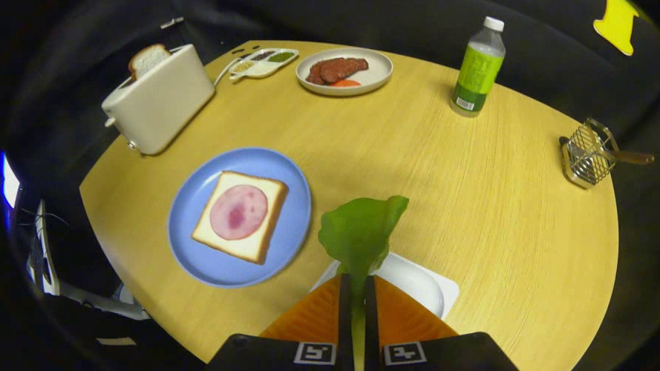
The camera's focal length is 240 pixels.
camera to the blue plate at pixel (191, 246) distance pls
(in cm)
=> 26.6 centimeters.
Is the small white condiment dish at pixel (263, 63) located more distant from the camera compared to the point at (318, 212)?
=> Yep.
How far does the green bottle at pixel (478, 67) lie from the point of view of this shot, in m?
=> 0.276 meters.
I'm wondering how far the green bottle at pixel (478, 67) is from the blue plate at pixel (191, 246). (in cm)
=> 49.2 centimeters.
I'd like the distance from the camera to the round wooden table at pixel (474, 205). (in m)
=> 0.269 meters.
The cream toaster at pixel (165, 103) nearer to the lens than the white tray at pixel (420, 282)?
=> Nope.
